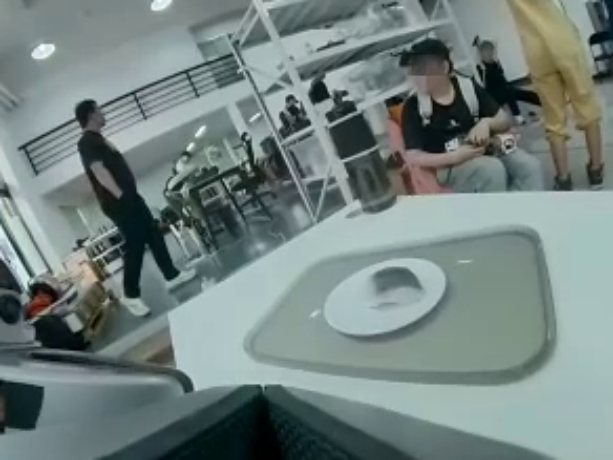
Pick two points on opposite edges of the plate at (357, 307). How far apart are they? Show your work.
True size ≈ 15.3 cm
Opposite edges: (327, 317), (446, 278)
Size in the image = √((446 - 327)² + (317 - 278)²) = 125 px
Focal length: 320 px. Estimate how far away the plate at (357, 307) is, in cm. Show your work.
Depth = focal length × true size / size in the image = 320 × 15.3 / 125 = 39.2 cm
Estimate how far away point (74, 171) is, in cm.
620.8
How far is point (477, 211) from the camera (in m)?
0.474
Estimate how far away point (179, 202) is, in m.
3.571
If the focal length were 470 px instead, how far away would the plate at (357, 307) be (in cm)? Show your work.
Depth = focal length × true size / size in the image = 470 × 15.3 / 125 = 57.5 cm
